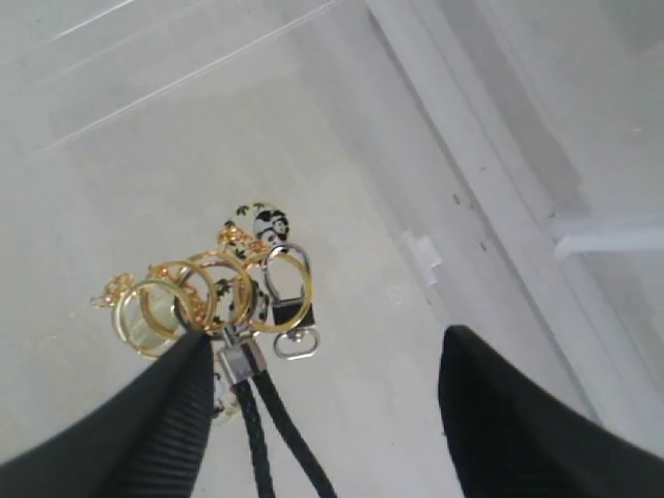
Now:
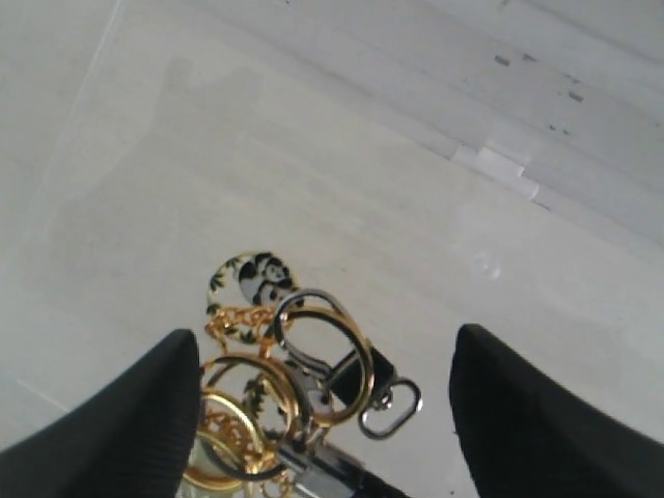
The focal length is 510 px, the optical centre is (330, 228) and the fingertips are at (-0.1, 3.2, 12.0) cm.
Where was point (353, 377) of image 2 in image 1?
[288, 311]
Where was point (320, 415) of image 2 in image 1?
[256, 322]
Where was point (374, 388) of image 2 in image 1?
[297, 325]
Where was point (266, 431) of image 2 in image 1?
[215, 314]
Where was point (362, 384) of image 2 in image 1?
[292, 319]
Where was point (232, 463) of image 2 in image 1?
[186, 319]
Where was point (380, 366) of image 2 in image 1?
[308, 315]
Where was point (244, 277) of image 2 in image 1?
[260, 218]
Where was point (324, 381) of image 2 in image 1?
[271, 303]
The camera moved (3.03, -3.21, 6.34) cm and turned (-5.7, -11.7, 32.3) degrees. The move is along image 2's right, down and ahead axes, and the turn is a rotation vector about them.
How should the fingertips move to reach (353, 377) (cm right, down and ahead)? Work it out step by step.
Match in image 1: (288, 311)
Lens distortion: small
Without the rotation = (288, 311) rotated by (5.7, 11.7, -32.3) degrees = (424, 244)
Parallax in y = 244 - 377 = -133 px
Pixels from centre = 244 - 228 = 16 px
Depth = (focal length * move down - pixels from centre * move ahead) / parallax = (510 * (-3.21) - 16 * 6.34) / (-133) = (-1637.1 - 101.44) / (-133) = -1738.54 / (-133) = 13.1 cm
Right of the camera = (x - centre x) * depth / focal length = (353 - 330) * 13.1 / 510 = 0.6 cm
Down from the camera = (y - centre y) * depth / focal length = (377 - 228) * 13.1 / 510 = 3.8 cm
Offset = (right, down, depth) - fingertips = (0.6, 3.8, 13.1) - (-0.1, 3.2, 12.0) = (0.7, 0.6, 1.1) cm
Between the fingers? maybe
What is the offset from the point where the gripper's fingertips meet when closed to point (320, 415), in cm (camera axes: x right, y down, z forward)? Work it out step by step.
Match in image 1: (256, 322)
Lens distortion: small
Without the rotation = (256, 322) rotated by (5.7, 11.7, -32.3) degrees = (403, 269)
Parallax in y = 269 - 415 = -146 px
Pixels from centre = 269 - 228 = 41 px
Depth = (focal length * move down - pixels from centre * move ahead) / parallax = (510 * (-3.21) - 41 * 6.34) / (-146) = (-1637.1 - 259.94) / (-146) = -1897.04 / (-146) = 13.0 cm
Right of the camera = (x - centre x) * depth / focal length = (320 - 330) * 13.0 / 510 = -0.3 cm
Down from the camera = (y - centre y) * depth / focal length = (415 - 228) * 13.0 / 510 = 4.8 cm
Offset = (right, down, depth) - fingertips = (-0.3, 4.8, 13.0) - (-0.1, 3.2, 12.0) = (-0.2, 1.6, 1.0) cm
Between the fingers? no
